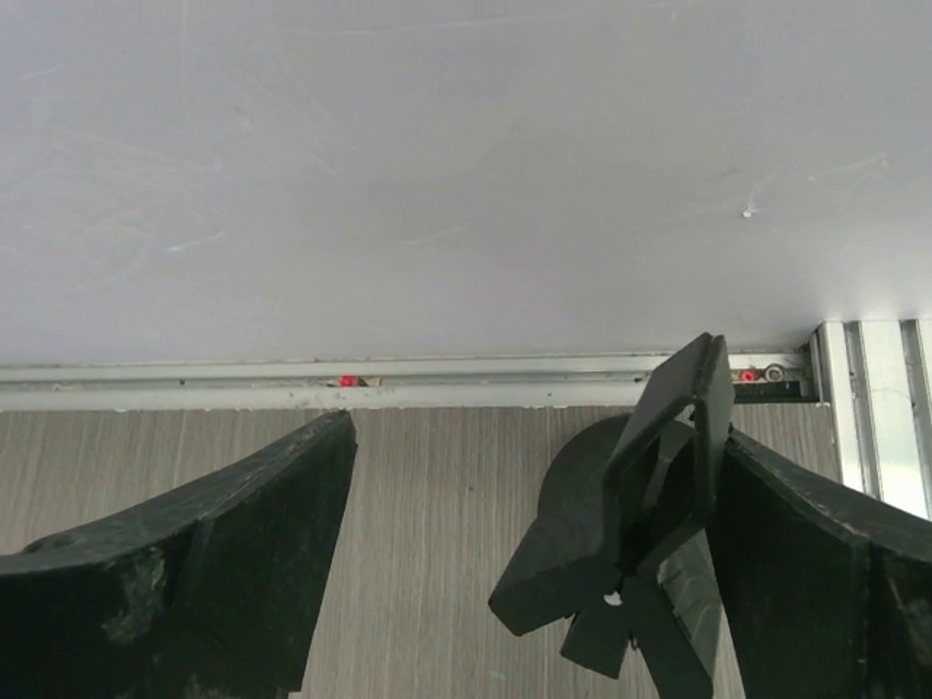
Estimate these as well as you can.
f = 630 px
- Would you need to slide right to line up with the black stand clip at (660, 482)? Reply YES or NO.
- YES
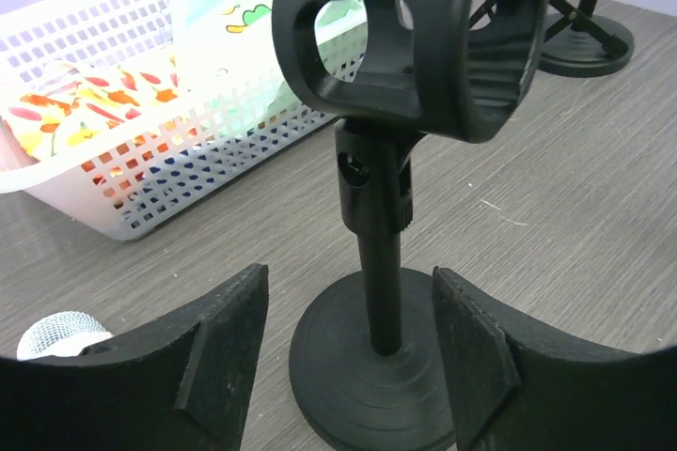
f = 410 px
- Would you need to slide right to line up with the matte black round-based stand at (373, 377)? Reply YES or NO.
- YES
